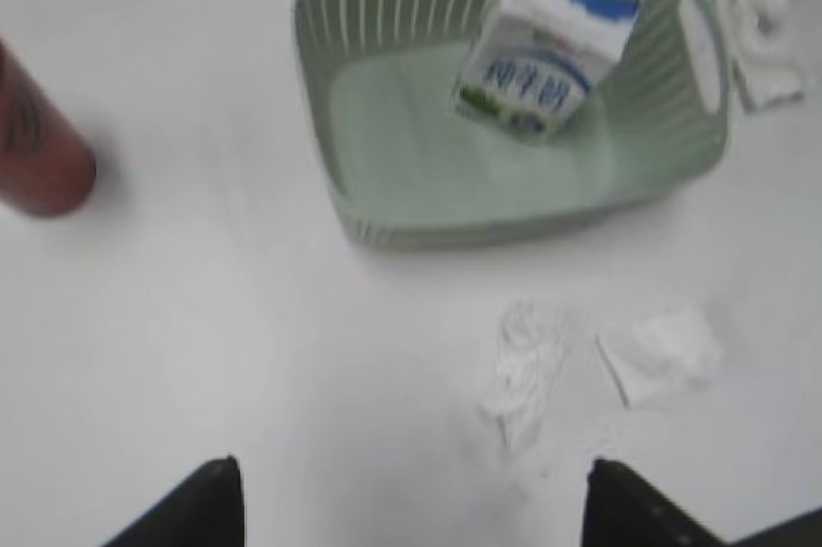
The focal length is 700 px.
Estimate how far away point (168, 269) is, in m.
0.396
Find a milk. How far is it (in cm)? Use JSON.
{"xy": [541, 65], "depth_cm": 35.6}
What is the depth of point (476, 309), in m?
0.409
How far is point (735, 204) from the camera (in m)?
0.434
